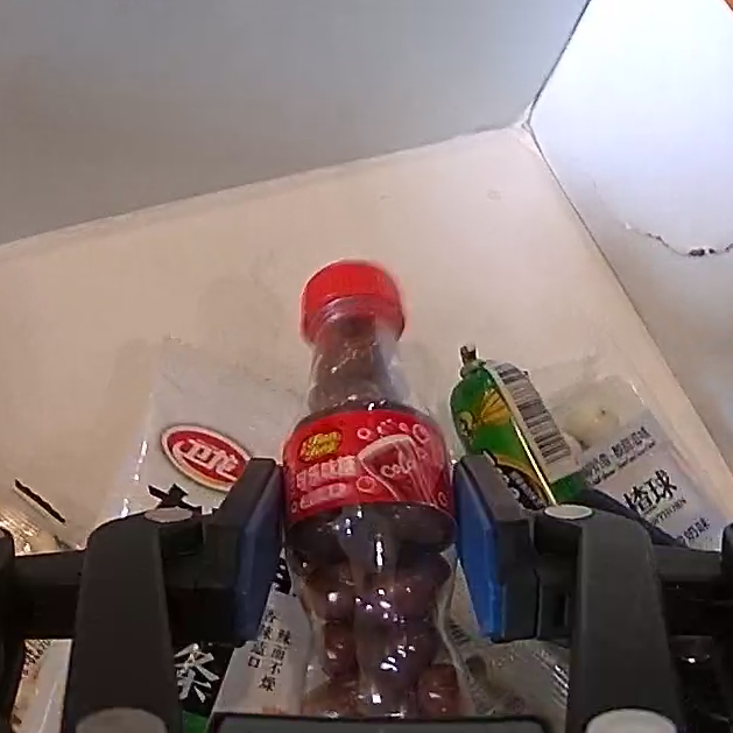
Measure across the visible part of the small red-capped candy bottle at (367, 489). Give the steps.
Actual size ~ 2.6 cm
Endpoints: (286, 493), (450, 485)
Size in the image = sqrt((450 - 286)**2 + (493 - 485)**2) = 164 px
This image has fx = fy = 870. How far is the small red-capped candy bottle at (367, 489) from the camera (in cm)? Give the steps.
Distance = focal length * actual size / size in the image = 870 * 2.6 / 164 = 13.8 cm
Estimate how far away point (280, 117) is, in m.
0.239
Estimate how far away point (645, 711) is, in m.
0.061
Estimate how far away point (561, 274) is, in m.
0.274
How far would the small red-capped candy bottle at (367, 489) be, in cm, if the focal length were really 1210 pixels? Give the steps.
Distance = focal length * actual size / size in the image = 1210 * 2.6 / 164 = 19.2 cm
